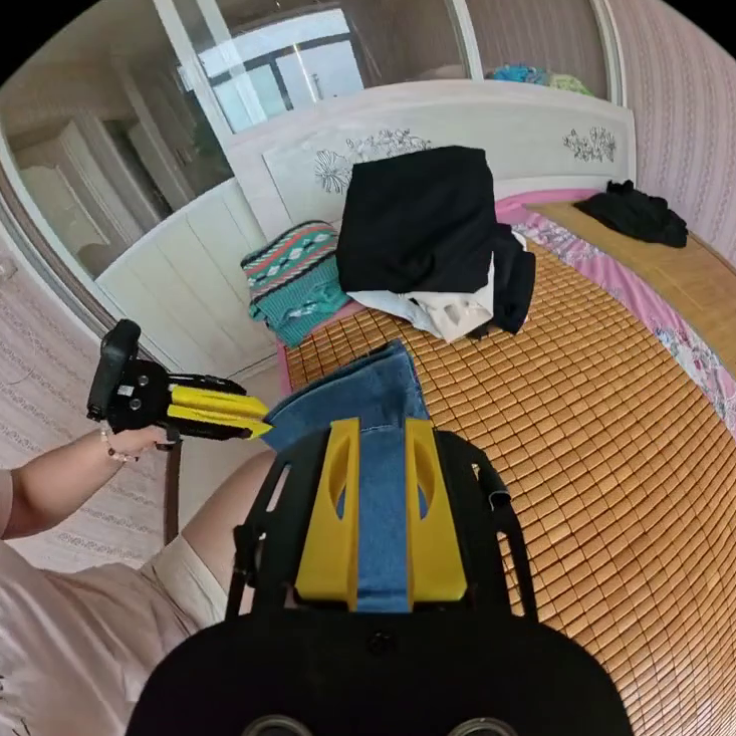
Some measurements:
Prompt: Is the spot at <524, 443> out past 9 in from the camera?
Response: Yes

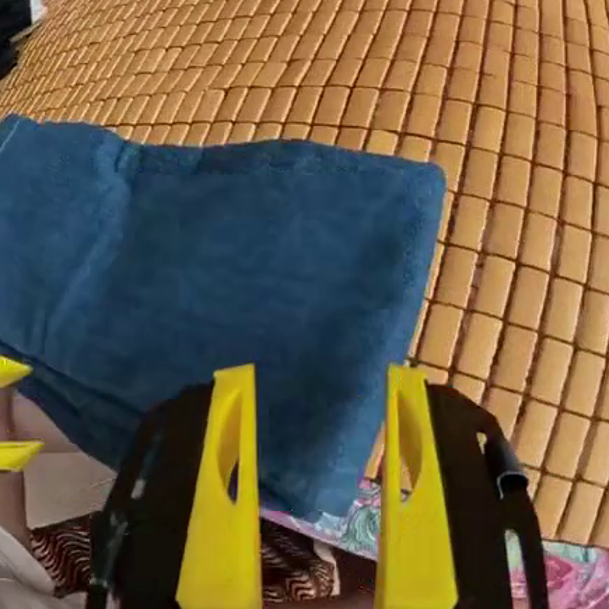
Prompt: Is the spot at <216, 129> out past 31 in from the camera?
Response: No

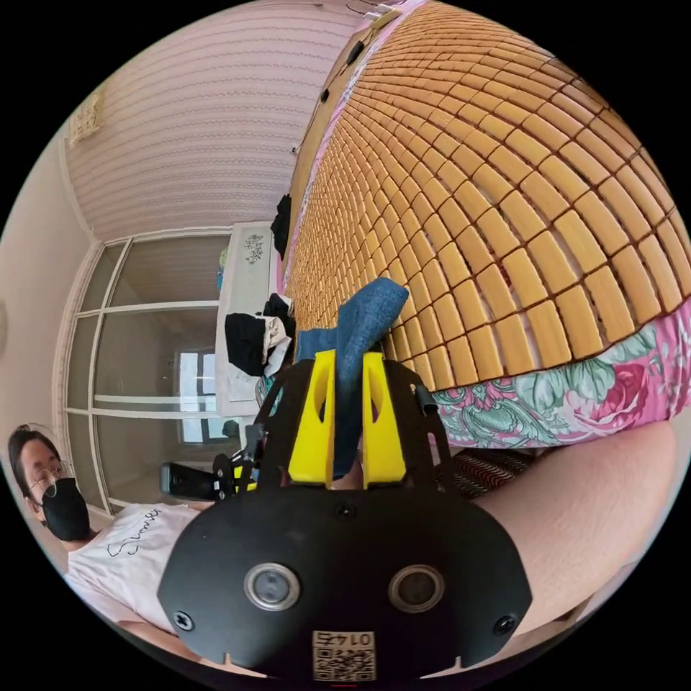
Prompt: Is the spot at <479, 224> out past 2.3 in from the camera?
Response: Yes

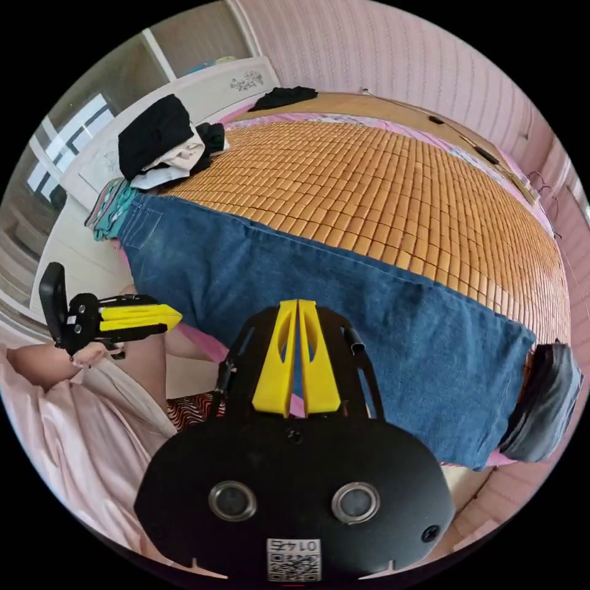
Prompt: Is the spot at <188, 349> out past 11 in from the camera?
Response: Yes

